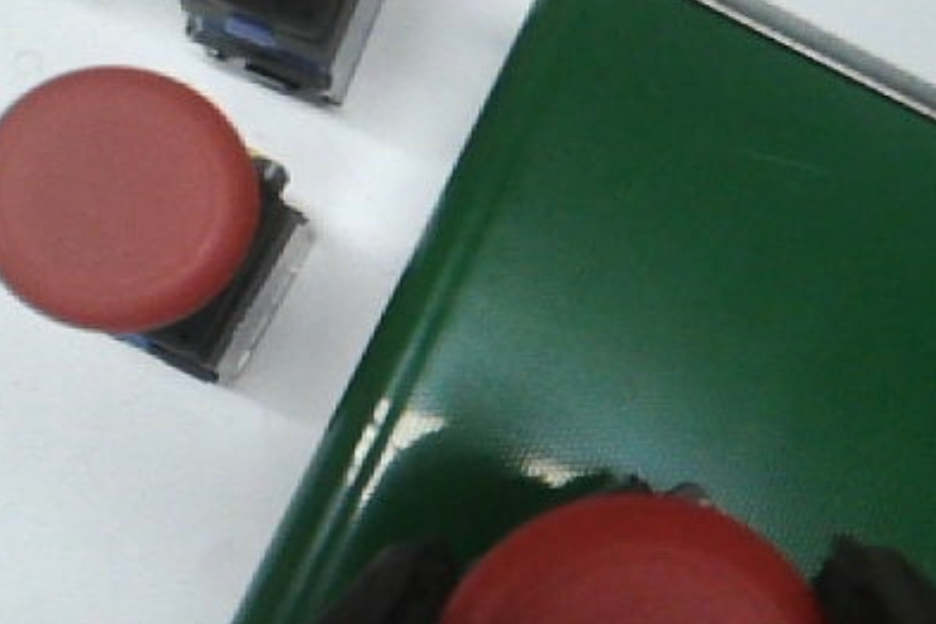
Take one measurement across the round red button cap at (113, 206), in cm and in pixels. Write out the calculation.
True size ≈ 3.8 cm
Opposite edges: (89, 327), (141, 70)
Size in pixels = √((141 - 89)² + (327 - 70)²) = 262 px
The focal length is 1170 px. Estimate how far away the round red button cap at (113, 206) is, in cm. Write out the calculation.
Depth = focal length · true size / size in pixels = 1170 · 3.8 / 262 = 17.0 cm
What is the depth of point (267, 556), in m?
0.176
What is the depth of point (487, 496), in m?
0.176
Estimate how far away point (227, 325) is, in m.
0.210
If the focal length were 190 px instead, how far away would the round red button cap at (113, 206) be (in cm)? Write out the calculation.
Depth = focal length · true size / size in pixels = 190 · 3.8 / 262 = 2.8 cm
